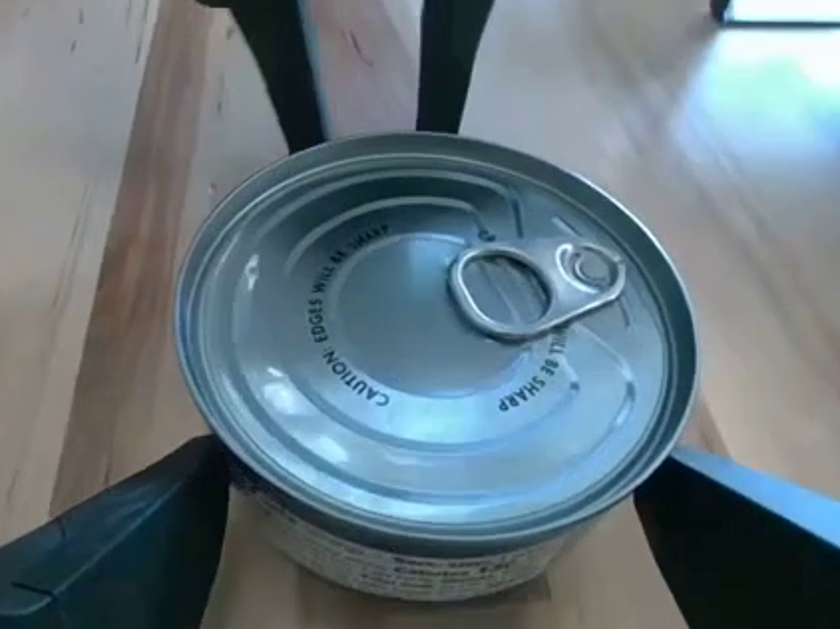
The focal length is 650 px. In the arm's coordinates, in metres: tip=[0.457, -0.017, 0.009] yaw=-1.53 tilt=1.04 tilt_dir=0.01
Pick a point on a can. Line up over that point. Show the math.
Can: pixel (440, 351)
Where the gripper would land: (443, 462)
Error right in the picture: about -0.003 m
Error up in the picture: about 0.007 m
Picture right, in the arm's axes = (cos(yaw), sin(yaw)) = (cos(-1.53), sin(-1.53)) = (0.041, -0.999)
Picture up, in the arm's axes = (-sin(yaw), cos(yaw)) = (0.999, 0.041)
Move = error right * picture right + error up * picture up = -0.003 * (0.041, -0.999) + 0.007 * (0.999, 0.041) = (0.007, 0.003) m
New position = tip + move = (0.457, -0.017) + (0.007, 0.003) = (0.464, -0.014) m
Distance to move = sqrt(0.007^2 + 0.003^2) = 0.008 m
Lined up already (within 0.02 m)? 0.008 < 0.02, so yes
